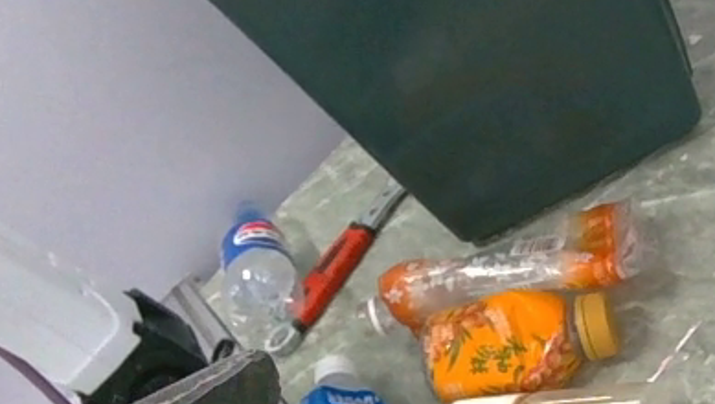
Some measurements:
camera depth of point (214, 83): 33 inches.
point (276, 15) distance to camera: 19 inches.
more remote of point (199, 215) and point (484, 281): Point (199, 215).
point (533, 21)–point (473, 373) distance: 8 inches.
